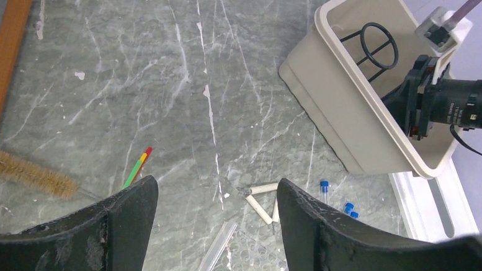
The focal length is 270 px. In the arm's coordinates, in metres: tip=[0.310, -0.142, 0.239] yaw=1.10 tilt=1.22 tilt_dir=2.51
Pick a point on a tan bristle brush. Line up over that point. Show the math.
Tan bristle brush: pixel (0, 164)
Spot straight below the gripper: (152, 211)
Error right in the image ≈ -0.165 m
Error up in the image ≈ 0.040 m
Image right, in the arm's axes = (cos(yaw), sin(yaw)) = (cos(1.10), sin(1.10)) = (0.454, 0.891)
Image up, in the arm's axes = (-sin(yaw), cos(yaw)) = (-0.891, 0.454)
Move = error right · image right + error up · image up = -0.165 · (0.454, 0.891) + 0.040 · (-0.891, 0.454) = (-0.111, -0.129) m
New position = tip + move = (0.310, -0.142) + (-0.111, -0.129) = (0.199, -0.271) m
Length of the move = √((-0.111)² + (-0.129)²) = 0.170 m
Lined up before moving (within 0.02 m)? 0.170 ≥ 0.02, so no
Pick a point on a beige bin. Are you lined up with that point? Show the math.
Beige bin: pixel (335, 93)
Spot straight below the gripper: (152, 211)
Error right in the image ≈ 0.241 m
Error up in the image ≈ 0.179 m
Image right, in the arm's axes = (cos(yaw), sin(yaw)) = (cos(1.10), sin(1.10)) = (0.454, 0.891)
Image up, in the arm's axes = (-sin(yaw), cos(yaw)) = (-0.891, 0.454)
Move = error right · image right + error up · image up = 0.241 · (0.454, 0.891) + 0.179 · (-0.891, 0.454) = (-0.050, 0.296) m
New position = tip + move = (0.310, -0.142) + (-0.050, 0.296) = (0.260, 0.154) m
Length of the move = √((-0.050)² + 0.296²) = 0.300 m
Lined up (within 0.02 m)? 0.300 ≥ 0.02, so no
